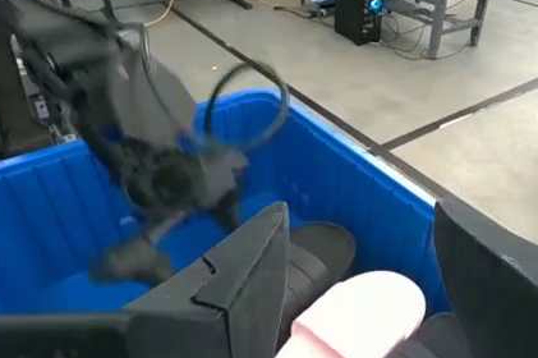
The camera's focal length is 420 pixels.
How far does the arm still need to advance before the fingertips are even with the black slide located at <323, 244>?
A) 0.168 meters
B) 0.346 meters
B) 0.346 meters

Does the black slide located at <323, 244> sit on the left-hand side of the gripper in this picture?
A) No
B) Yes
B) Yes

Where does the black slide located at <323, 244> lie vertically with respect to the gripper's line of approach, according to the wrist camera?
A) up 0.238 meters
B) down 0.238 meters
B) down 0.238 meters

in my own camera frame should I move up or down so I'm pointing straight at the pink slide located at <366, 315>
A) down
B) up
A) down

